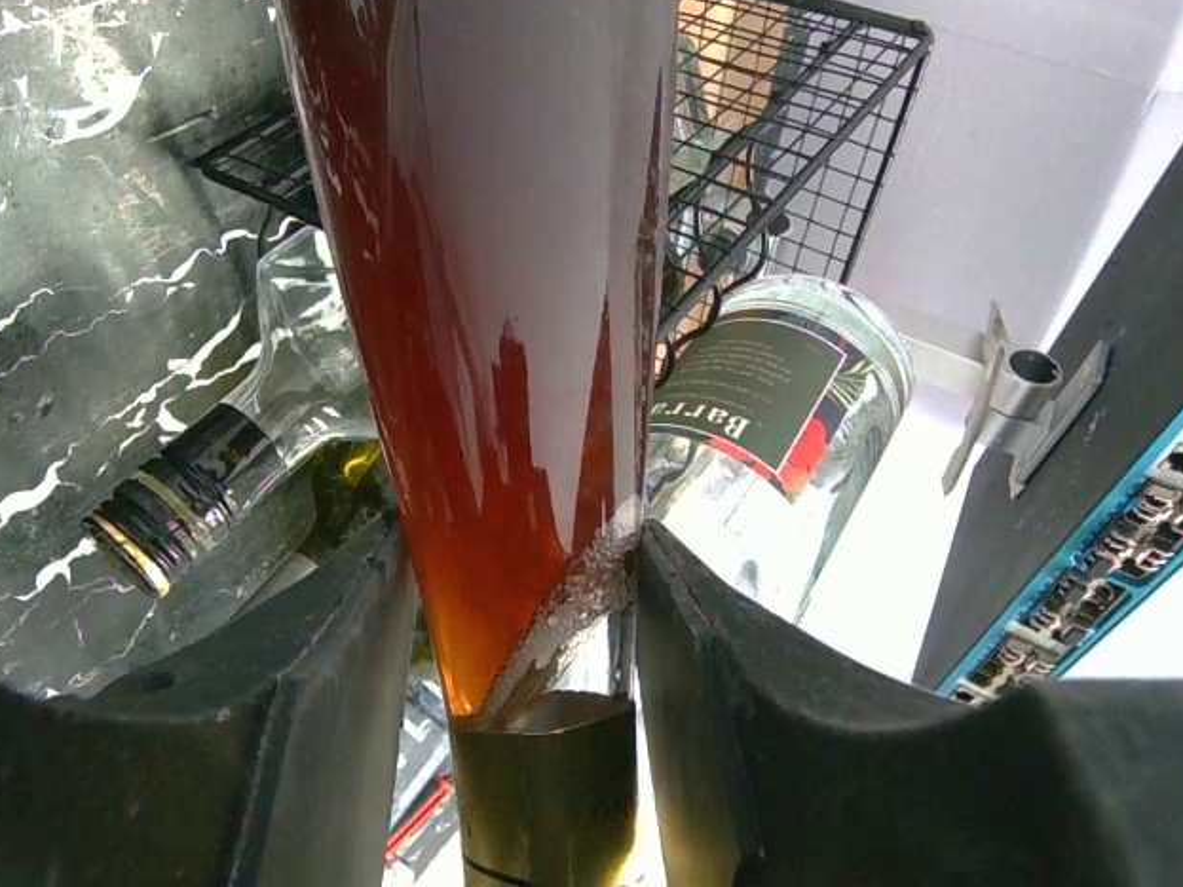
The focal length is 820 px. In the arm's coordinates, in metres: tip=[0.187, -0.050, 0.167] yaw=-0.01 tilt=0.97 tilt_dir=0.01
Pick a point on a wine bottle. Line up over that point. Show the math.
Wine bottle: pixel (781, 401)
Where the gripper would land: (20, 243)
Gap right in the image ≈ 0.142 m
Gap up in the image ≈ -0.083 m
Image right, in the arm's axes = (cos(yaw), sin(yaw)) = (cos(-0.01), sin(-0.01)) = (1.000, -0.010)
Image up, in the arm's axes = (-sin(yaw), cos(yaw)) = (0.010, 1.000)
Move = gap right × image right + gap up × image up = 0.142 × (1.000, -0.010) + (-0.083) × (0.010, 1.000) = (0.141, -0.084) m
New position = tip + move = (0.187, -0.050) + (0.141, -0.084) = (0.328, -0.134) m
Length of the move = √(0.141² + (-0.084)²) = 0.164 m
Lined up to begin with (within 0.02 m)? 0.164 ≥ 0.02, so no
